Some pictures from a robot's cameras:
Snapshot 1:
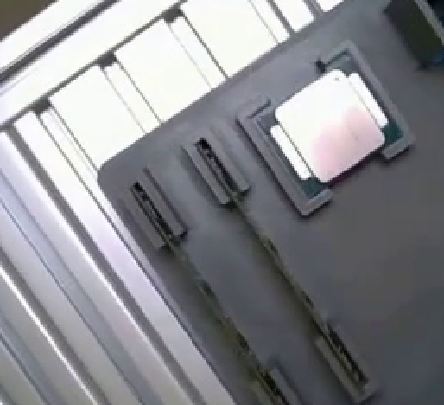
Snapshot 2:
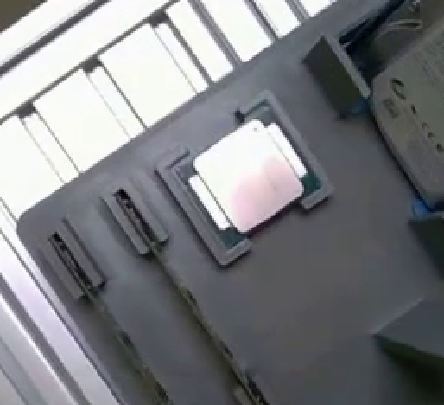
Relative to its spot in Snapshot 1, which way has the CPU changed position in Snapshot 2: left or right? left
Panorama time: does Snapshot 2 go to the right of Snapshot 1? yes
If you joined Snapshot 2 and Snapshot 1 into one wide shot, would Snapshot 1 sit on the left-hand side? yes
